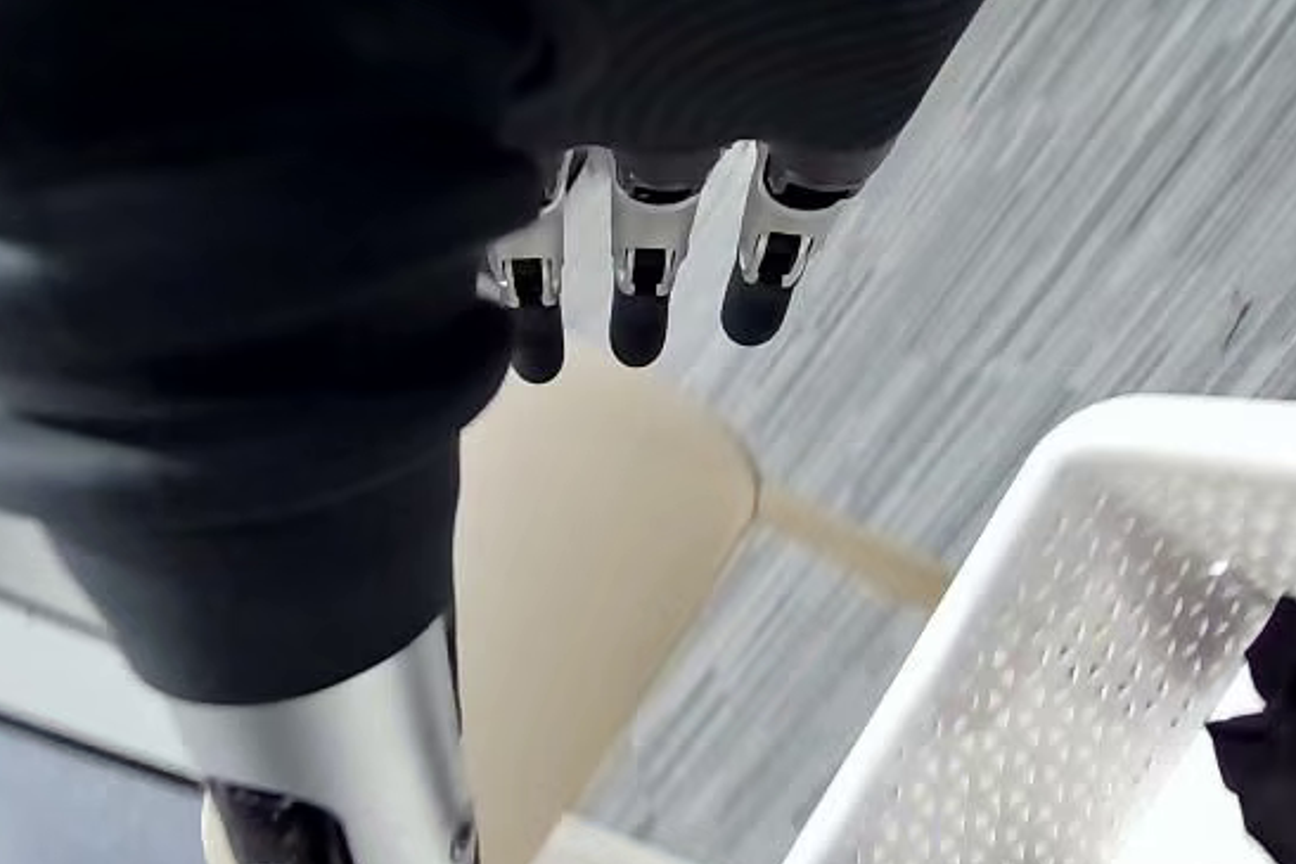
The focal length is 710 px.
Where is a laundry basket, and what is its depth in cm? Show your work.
Pixel: (1098, 619)
Edges: (951, 587), (1157, 787)
Size in the image = √((1157 − 951)² + (787 − 587)²) = 287 px
True size ≈ 10.5 cm
Depth = focal length × true size / size in the image = 710 × 10.5 / 287 = 26.0 cm
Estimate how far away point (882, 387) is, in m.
1.285
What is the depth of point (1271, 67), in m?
0.882
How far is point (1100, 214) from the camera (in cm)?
102.7
